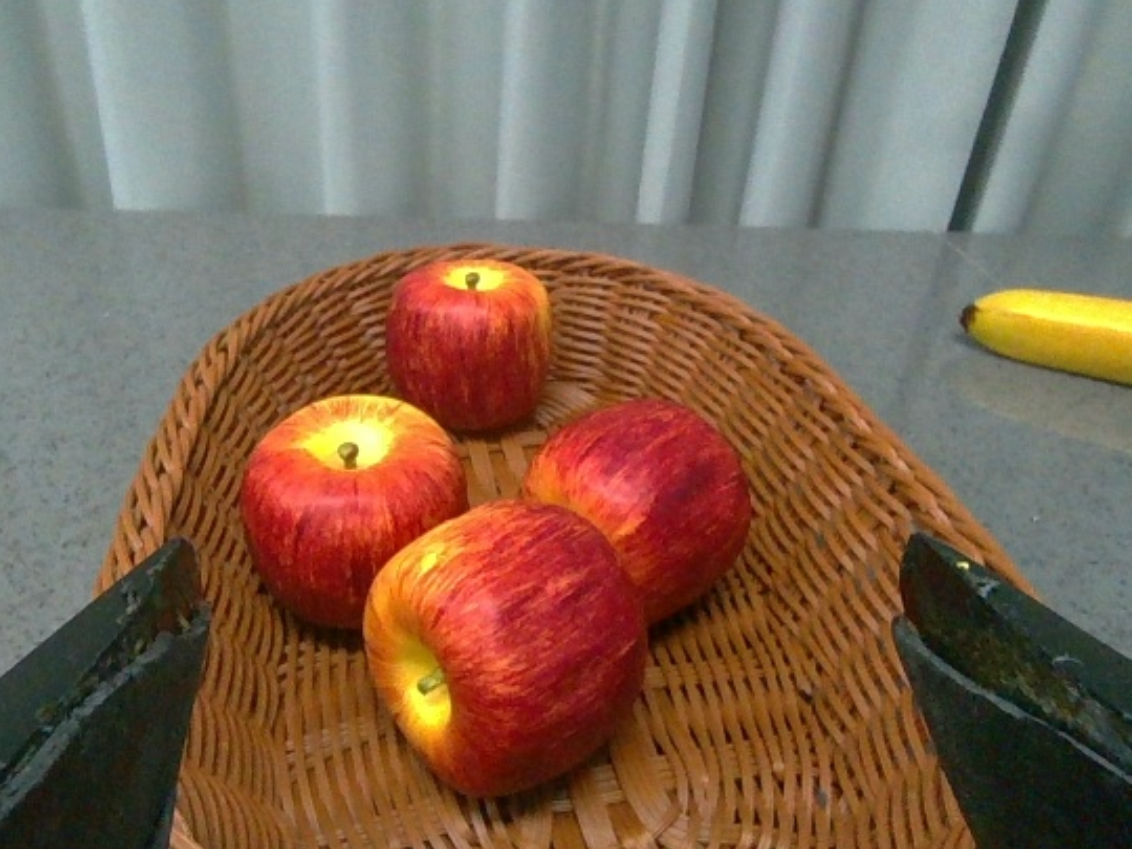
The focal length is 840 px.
(1) how far between the plain red apple at (506,632) and the brown wicker basket at (770,743)
No need to be exact.
Solution: ~0.10 meters
(2) Is the plain red apple at (506,632) more than 0.04 meters in width? Return a boolean.
Solution: True
(3) What's the distance from my viewpoint to the plain red apple at (506,632)? No need to be exact.
Solution: ~0.19 meters
